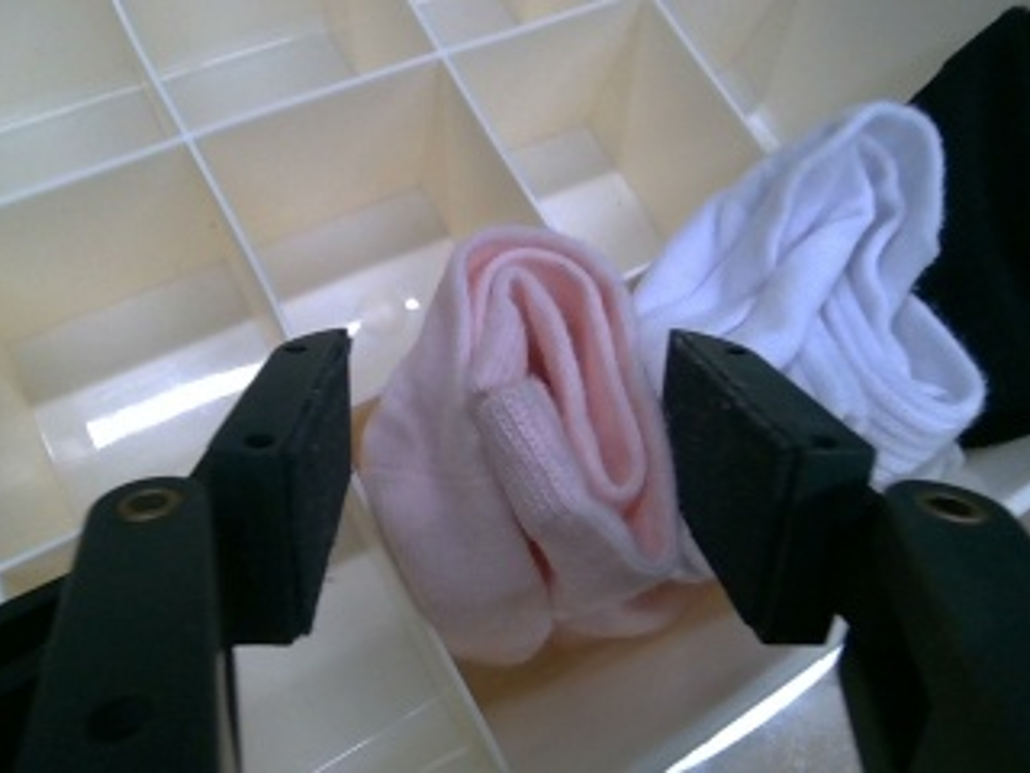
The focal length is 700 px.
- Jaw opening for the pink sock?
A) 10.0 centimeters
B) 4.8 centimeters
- B
